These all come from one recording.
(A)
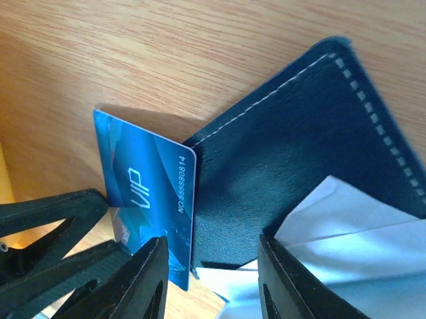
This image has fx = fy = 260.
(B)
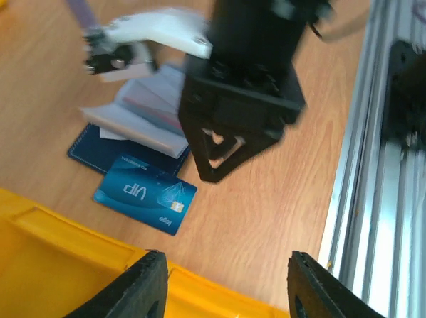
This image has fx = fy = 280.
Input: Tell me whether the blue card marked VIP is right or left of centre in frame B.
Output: left
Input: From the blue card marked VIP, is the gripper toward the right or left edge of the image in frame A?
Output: right
